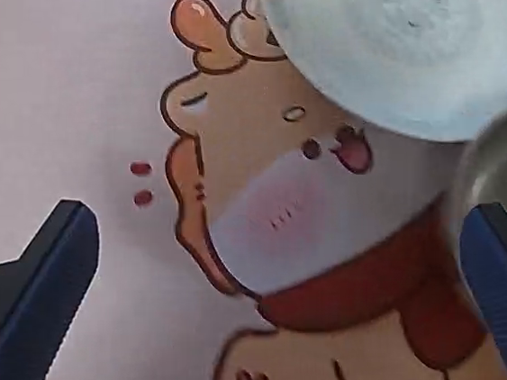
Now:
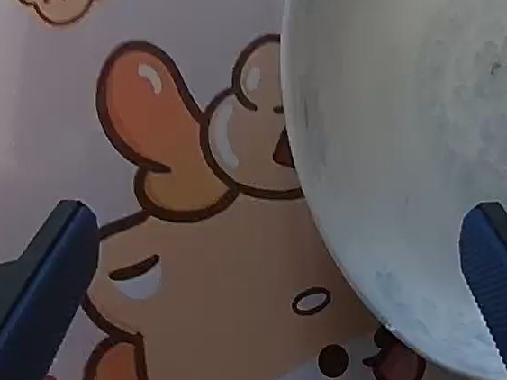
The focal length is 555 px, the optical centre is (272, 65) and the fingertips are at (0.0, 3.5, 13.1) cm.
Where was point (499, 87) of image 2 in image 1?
out of view
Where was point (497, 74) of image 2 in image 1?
out of view
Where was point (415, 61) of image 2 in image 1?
out of view
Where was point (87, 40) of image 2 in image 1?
out of view
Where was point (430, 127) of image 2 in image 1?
[353, 18]
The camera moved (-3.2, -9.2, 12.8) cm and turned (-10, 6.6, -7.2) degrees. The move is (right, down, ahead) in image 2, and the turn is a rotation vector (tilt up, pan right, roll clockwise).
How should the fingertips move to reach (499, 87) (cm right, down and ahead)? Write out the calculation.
Match in image 1: out of view, so can't triangulate
Depth by eye ≈ 17.3 cm
Right of the camera ≈ 7.5 cm
Down from the camera ≈ 0.7 cm
Offset = (right, down, depth) - fingertips = (7.5, 0.7, 17.3) - (0.0, 3.5, 13.1) = (7.5, -2.8, 4.2) cm
Between the fingers? no
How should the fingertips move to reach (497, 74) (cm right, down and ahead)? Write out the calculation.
Match in image 1: out of view, so can't triangulate
Depth by eye ≈ 17.5 cm
Right of the camera ≈ 7.5 cm
Down from the camera ≈ 0.3 cm
Offset = (right, down, depth) - fingertips = (7.5, 0.3, 17.5) - (0.0, 3.5, 13.1) = (7.5, -3.2, 4.4) cm
Between the fingers? no
